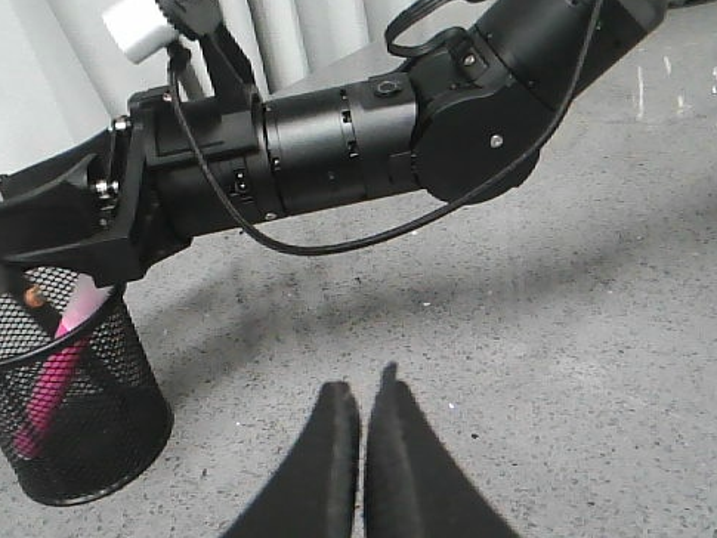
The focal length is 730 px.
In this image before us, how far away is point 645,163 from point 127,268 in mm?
416

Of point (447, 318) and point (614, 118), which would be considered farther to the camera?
point (614, 118)

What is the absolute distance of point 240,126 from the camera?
0.304 meters

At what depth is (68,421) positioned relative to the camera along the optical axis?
1.125 ft

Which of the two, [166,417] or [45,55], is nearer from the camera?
[166,417]

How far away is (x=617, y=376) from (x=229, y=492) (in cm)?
20.3

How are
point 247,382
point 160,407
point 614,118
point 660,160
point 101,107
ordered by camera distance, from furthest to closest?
point 101,107, point 614,118, point 660,160, point 247,382, point 160,407

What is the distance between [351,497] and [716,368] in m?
0.344

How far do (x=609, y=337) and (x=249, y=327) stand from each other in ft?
0.715

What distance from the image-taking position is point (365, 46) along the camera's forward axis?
92.9 cm

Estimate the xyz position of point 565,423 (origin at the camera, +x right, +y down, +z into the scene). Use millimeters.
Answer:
(101, 75, 360)

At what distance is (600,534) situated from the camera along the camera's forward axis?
0.310 metres

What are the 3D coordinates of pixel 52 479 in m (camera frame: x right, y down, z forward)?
(-0.148, 0.101, 0.364)

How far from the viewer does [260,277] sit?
1.690 ft

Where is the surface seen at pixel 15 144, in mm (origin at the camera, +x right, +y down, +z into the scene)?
(-303, -111, 645)

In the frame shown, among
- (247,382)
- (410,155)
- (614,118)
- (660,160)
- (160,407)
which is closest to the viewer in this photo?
(410,155)

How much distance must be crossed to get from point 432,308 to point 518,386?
0.282 ft

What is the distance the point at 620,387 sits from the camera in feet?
1.227

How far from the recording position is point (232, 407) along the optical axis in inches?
16.12

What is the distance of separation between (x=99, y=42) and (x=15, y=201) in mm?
474

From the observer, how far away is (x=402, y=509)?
7.9cm

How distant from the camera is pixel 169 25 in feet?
0.903

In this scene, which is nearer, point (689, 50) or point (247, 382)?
point (247, 382)
